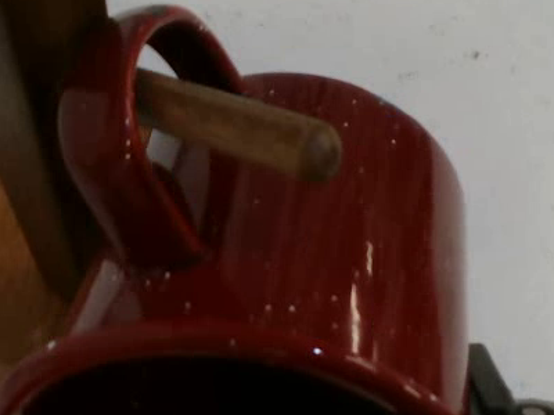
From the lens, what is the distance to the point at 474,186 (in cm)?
32.7

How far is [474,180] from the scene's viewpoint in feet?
1.075

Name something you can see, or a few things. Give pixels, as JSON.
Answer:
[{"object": "peg", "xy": [243, 132]}]

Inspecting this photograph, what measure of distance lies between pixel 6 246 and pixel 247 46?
0.125m

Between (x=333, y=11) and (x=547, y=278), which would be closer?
(x=547, y=278)

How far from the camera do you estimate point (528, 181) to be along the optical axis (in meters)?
0.331

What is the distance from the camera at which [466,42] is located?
357mm

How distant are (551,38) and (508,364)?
15.0 cm

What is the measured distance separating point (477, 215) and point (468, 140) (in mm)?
33

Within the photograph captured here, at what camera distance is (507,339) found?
0.300m

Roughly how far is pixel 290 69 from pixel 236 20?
0.101 ft

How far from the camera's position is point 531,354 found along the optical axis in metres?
0.299

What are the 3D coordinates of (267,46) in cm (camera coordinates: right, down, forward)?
(-0.4, -6.5, 34.1)

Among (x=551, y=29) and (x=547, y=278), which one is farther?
(x=551, y=29)

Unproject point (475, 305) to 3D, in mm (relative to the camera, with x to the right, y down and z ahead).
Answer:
(73, 36, 306)

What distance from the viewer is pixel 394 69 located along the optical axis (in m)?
0.345

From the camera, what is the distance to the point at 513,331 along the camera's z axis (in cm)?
30.2
